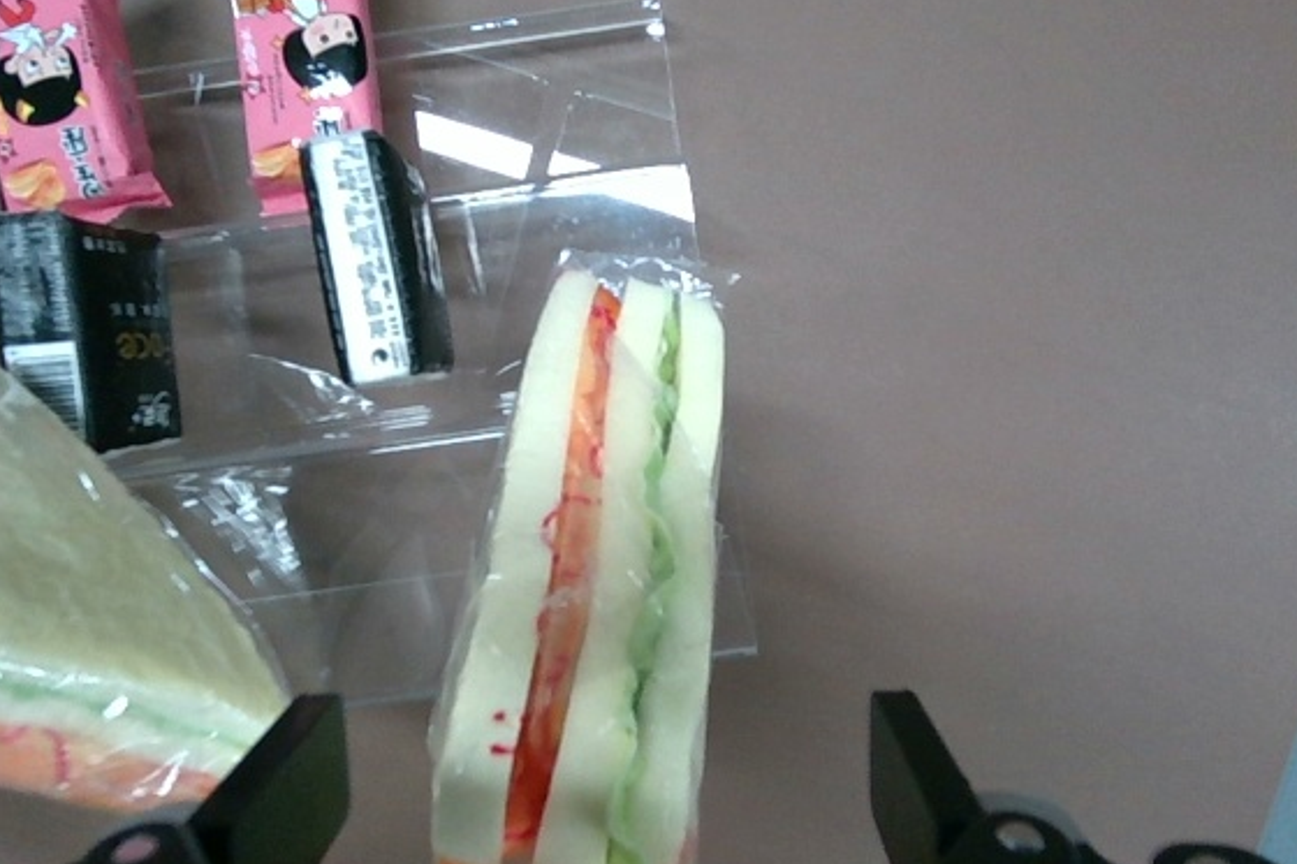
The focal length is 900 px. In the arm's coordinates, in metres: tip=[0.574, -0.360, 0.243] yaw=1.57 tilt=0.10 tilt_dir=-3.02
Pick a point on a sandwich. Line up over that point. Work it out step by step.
Sandwich: at (596, 626)
Spot straight below the gripper: (625, 661)
Gap right in the image ~ -0.006 m
Gap up in the image ~ 0.006 m
Image right, in the arm's axes = (cos(yaw), sin(yaw)) = (cos(1.57), sin(1.57)) = (0.001, 1.000)
Image up, in the arm's axes = (-sin(yaw), cos(yaw)) = (-1.000, 0.001)
Move = gap right * image right + gap up * image up = -0.006 * (0.001, 1.000) + 0.006 * (-1.000, 0.001) = (-0.006, -0.006) m
Goal = tip + move = (0.574, -0.360) + (-0.006, -0.006) = (0.568, -0.366) m
Length of the move = sqrt((-0.006)**2 + (-0.006)**2) = 0.008 m
Already lined up (within 0.02 m)? 0.008 < 0.02, so yes
